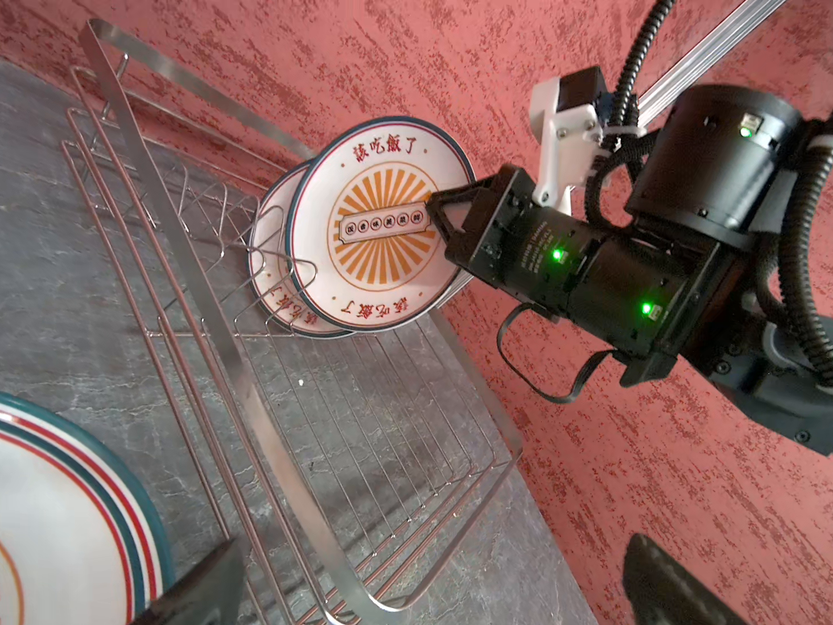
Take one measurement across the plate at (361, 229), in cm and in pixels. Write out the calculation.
Physical span: about 18.2 cm
Edges: (357, 330), (395, 117)
Span in pixels = sqrt((395 - 357)^2 + (330 - 117)^2) = 216 px
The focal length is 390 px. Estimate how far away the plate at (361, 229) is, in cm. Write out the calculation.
Depth = focal length * physical span / span in pixels = 390 * 18.2 / 216 = 32.9 cm
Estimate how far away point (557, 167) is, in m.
0.263
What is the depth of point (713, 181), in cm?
18.0
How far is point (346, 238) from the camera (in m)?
0.351
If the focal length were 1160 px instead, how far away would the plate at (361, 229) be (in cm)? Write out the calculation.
Depth = focal length * physical span / span in pixels = 1160 * 18.2 / 216 = 97.7 cm
